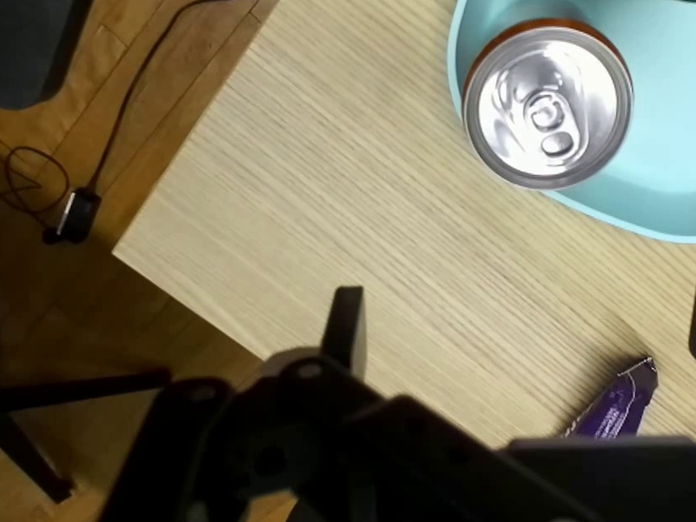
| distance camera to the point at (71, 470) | 154.1 cm. |
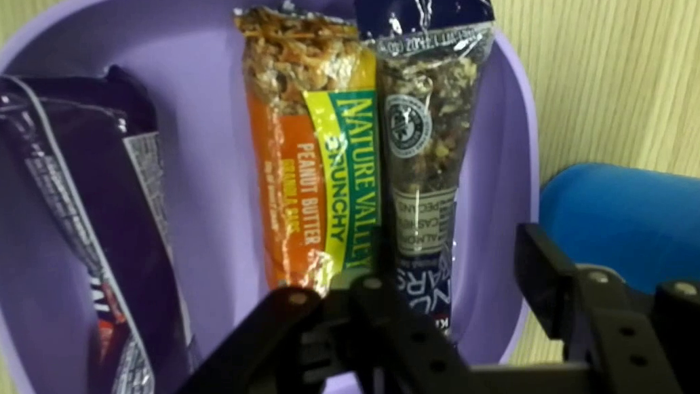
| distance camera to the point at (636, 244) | 18.5 cm. |
